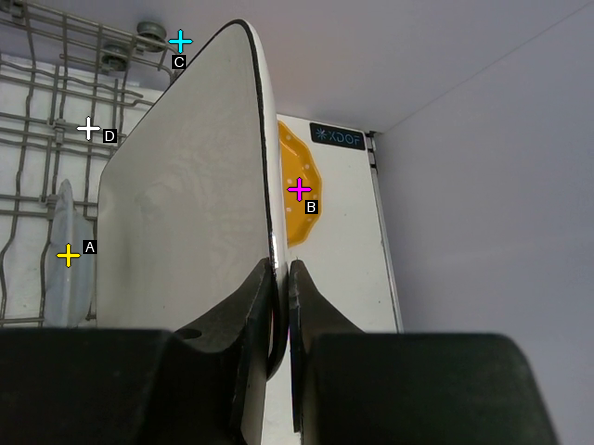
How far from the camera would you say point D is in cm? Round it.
It's 39cm away.

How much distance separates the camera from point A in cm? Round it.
Estimated at 24cm.

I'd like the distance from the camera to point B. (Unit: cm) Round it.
Maybe 52cm.

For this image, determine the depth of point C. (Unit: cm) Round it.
I'd say 39cm.

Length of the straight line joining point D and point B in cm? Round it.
I'd say 27cm.

